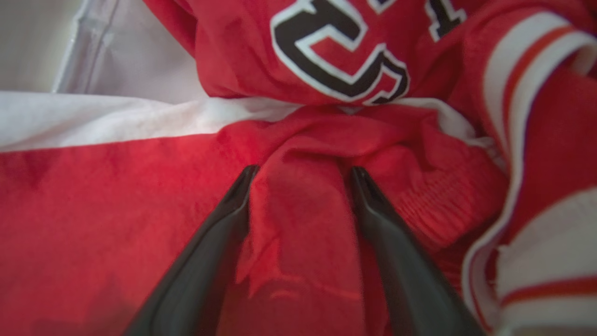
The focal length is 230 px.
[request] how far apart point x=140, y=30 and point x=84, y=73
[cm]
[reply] 3.3 cm.
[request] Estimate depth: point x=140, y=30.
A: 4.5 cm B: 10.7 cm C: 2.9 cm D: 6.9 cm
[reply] B: 10.7 cm
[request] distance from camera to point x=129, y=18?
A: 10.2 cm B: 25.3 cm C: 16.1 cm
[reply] A: 10.2 cm
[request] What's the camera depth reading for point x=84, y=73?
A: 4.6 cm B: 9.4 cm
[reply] B: 9.4 cm
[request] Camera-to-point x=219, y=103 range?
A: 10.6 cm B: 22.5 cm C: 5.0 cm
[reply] A: 10.6 cm
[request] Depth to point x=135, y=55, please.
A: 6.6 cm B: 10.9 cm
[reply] B: 10.9 cm
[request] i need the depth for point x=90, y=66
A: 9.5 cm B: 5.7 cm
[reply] A: 9.5 cm
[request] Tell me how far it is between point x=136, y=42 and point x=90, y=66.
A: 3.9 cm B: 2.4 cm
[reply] B: 2.4 cm
